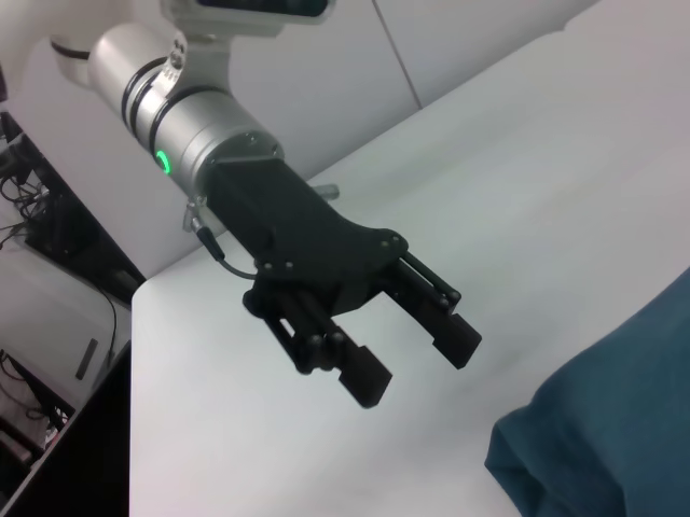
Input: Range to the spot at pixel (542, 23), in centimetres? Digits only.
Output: 80.6
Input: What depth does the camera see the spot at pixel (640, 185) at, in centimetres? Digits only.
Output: 47.2
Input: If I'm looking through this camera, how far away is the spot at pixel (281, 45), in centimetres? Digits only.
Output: 72.2
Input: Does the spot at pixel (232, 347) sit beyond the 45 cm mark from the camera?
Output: Yes
